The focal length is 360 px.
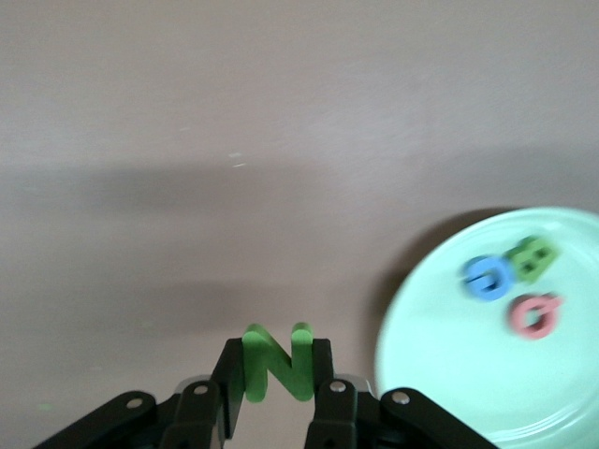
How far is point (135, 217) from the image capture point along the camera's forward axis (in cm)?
23.8

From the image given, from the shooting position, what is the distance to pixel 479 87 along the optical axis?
0.232 m

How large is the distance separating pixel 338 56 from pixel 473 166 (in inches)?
4.50

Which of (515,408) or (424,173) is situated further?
(515,408)

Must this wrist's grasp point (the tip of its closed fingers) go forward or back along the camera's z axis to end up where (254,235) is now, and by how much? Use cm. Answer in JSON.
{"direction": "forward", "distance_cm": 8.0}

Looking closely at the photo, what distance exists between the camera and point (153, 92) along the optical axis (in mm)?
226

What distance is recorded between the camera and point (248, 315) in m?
0.253

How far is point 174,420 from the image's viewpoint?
0.097 metres

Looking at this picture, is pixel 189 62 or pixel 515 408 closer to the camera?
pixel 189 62

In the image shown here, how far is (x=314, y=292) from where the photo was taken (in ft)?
0.824

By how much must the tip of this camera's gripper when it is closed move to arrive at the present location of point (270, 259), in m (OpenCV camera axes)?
(-0.010, -0.037, 0.083)

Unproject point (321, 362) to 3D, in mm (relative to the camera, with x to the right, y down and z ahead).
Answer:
(7, 51, 135)

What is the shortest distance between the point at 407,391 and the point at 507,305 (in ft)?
0.601

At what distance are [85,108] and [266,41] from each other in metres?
0.121

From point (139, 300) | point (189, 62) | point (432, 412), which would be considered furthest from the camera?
point (139, 300)

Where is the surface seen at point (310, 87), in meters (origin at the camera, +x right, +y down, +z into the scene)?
(0.005, -0.088, 0.229)

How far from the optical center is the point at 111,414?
0.335ft

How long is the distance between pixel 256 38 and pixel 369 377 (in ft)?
0.796

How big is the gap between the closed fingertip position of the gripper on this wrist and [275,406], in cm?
12.6

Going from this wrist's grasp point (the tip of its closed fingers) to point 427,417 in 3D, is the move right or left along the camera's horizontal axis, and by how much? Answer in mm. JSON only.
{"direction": "right", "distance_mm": 45}

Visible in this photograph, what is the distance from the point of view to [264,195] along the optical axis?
239 mm

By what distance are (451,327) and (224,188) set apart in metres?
0.184

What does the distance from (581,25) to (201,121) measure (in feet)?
0.813

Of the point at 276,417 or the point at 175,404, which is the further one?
the point at 276,417

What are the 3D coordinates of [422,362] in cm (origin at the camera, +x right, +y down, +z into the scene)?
(8.6, 9.7, 25.7)

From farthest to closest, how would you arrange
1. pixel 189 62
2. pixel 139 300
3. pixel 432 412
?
pixel 139 300, pixel 189 62, pixel 432 412

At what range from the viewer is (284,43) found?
0.224m
